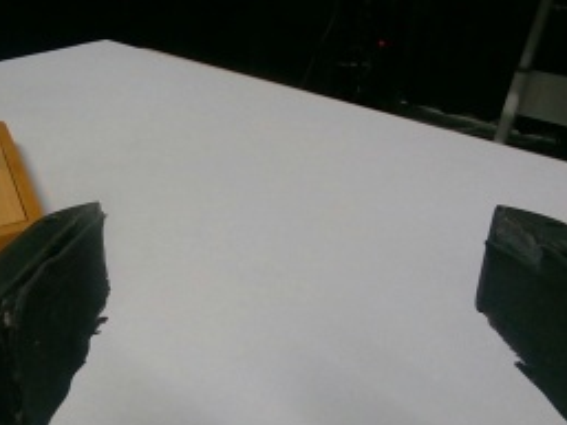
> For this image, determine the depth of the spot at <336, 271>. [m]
The distance from the camera to the spot at <336, 271> is 0.278m.
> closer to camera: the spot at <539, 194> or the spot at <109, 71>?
In this photo, of the spot at <539, 194> and the spot at <109, 71>, the one closer to the camera is the spot at <539, 194>.
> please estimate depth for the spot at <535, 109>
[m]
The distance from the camera to the spot at <535, 109> comes out to 1.695m.
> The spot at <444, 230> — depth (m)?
The spot at <444, 230> sits 0.324m from the camera.
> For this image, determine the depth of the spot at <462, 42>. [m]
The range from the camera to the spot at <462, 42> is 1.770m.
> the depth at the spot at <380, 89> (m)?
The range from the camera to the spot at <380, 89> is 1.976m.
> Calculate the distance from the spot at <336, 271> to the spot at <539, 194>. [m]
The distance from the spot at <336, 271> to the spot at <539, 194> is 0.194m.
